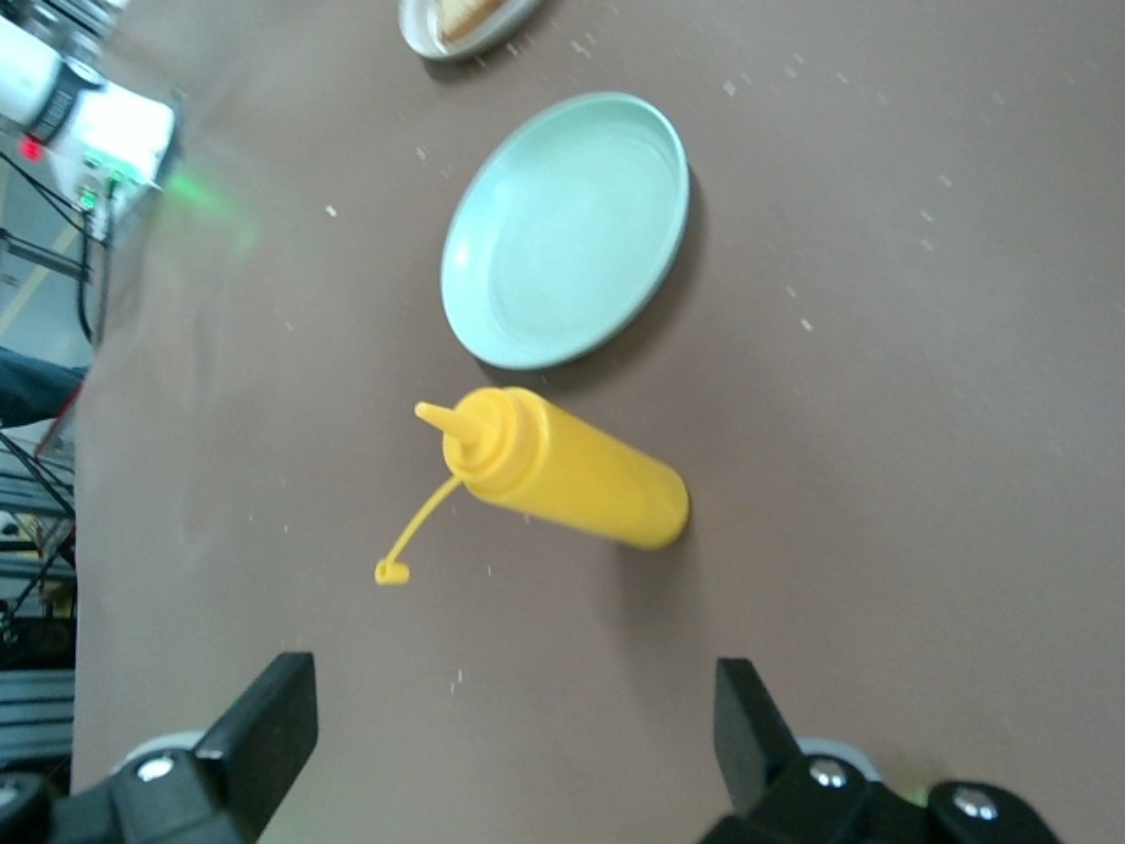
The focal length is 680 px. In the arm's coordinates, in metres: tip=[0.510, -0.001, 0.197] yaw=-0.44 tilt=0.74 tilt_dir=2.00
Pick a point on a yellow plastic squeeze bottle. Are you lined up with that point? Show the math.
Yellow plastic squeeze bottle: at (524, 456)
Spot straight below the gripper: (783, 661)
Error right in the picture: about -0.041 m
Error up in the picture: about 0.073 m
Picture right, in the arm's axes = (cos(yaw), sin(yaw)) = (cos(-0.44), sin(-0.44)) = (0.905, -0.426)
Picture up, in the arm's axes = (-sin(yaw), cos(yaw)) = (0.426, 0.905)
Move = error right * picture right + error up * picture up = -0.041 * (0.905, -0.426) + 0.073 * (0.426, 0.905) = (-0.006, 0.084) m
Target = tip + move = (0.510, -0.001) + (-0.006, 0.084) = (0.504, 0.083) m
Length of the move = sqrt((-0.006)^2 + 0.084^2) = 0.084 m
Lined up (within 0.02 m)? 0.084 >= 0.02, so no
